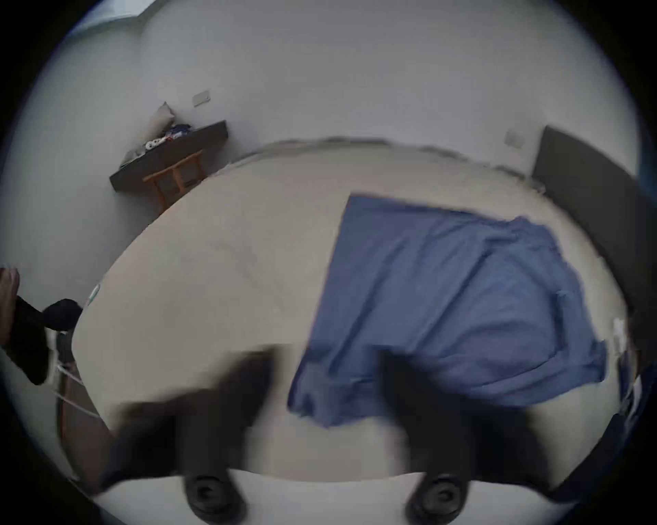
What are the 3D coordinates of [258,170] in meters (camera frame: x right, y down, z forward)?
(-0.232, -0.305, 0.567)

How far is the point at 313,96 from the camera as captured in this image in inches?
33.93

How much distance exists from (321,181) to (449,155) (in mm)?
488

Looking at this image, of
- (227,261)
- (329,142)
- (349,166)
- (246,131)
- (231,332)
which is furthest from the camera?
(246,131)

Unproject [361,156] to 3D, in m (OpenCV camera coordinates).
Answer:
(0.101, -0.331, 0.539)

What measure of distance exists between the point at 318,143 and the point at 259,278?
659 millimetres

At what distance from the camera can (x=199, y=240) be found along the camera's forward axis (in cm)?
35.9

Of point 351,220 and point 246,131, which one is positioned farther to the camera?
point 246,131

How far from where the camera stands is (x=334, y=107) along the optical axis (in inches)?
35.63

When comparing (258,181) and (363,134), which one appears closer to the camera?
(258,181)

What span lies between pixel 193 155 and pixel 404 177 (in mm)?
1097

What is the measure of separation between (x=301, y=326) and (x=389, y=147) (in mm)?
662

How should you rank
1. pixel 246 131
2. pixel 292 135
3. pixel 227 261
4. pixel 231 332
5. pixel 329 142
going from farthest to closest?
1. pixel 246 131
2. pixel 292 135
3. pixel 329 142
4. pixel 227 261
5. pixel 231 332

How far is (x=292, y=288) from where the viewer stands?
0.833ft

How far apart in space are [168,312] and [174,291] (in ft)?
0.14

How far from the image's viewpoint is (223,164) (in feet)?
4.29

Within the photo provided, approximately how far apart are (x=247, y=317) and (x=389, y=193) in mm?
354

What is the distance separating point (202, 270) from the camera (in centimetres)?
29.9

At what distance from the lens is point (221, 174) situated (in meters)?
0.63

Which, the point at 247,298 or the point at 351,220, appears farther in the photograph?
the point at 351,220

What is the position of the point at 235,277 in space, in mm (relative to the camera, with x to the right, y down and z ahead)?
(-145, 21, 280)

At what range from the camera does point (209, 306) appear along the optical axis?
0.25 m

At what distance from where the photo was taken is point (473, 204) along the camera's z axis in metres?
0.34
